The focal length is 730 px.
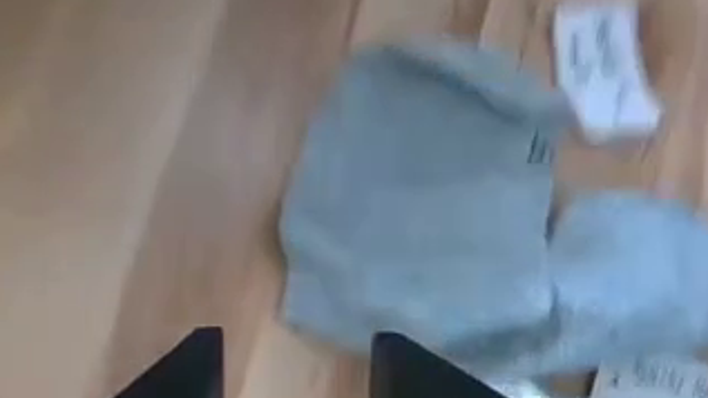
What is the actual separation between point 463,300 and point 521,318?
0.68 inches

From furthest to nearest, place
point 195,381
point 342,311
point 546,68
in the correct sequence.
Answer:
point 546,68
point 342,311
point 195,381

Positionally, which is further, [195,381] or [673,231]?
[673,231]

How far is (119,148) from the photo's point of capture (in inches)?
8.44

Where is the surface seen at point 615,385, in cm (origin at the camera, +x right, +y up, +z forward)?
(8.7, -6.3, 25.7)

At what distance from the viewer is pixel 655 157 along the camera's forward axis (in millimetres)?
289

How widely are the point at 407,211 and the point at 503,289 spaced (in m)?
0.04

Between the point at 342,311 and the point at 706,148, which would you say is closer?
the point at 342,311

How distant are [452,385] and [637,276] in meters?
0.16

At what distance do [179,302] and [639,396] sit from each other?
159 millimetres

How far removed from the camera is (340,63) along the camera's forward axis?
0.25m

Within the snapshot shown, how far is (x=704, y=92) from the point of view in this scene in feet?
1.00

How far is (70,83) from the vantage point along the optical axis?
21.3 centimetres

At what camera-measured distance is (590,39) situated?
289mm

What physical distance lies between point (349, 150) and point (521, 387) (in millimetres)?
87

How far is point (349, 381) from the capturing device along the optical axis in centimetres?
22.5

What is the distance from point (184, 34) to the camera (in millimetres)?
231

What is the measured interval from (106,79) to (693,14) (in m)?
0.23

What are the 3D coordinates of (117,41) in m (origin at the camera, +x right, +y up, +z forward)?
(-0.074, 0.050, 0.222)

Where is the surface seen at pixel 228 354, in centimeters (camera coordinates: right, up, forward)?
(-3.8, -4.7, 21.3)

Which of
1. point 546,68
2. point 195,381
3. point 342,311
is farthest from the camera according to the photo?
point 546,68

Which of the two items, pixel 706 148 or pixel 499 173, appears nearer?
pixel 499 173

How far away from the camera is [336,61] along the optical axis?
24.9 centimetres
